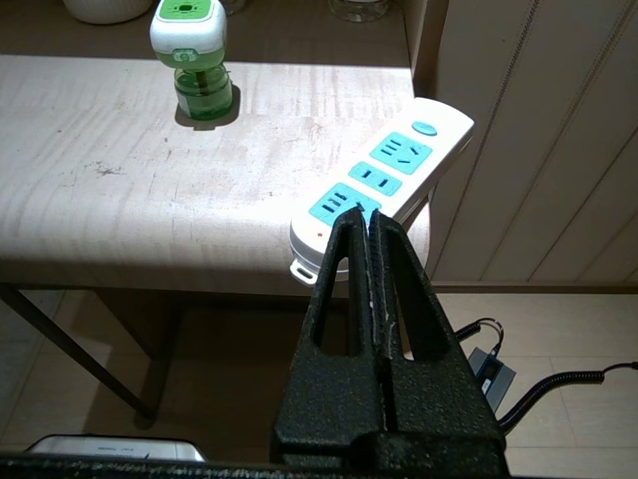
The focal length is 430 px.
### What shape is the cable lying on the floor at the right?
Coiled, like a spring

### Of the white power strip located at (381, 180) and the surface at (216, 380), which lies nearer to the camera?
The white power strip located at (381, 180).

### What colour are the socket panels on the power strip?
Light blue

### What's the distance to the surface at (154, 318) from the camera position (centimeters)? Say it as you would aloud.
Ninety-six centimetres.

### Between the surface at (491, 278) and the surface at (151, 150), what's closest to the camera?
The surface at (151, 150).

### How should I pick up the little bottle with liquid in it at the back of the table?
Grip it gently around its sides and keep it upright so the liquid doesn't spill.

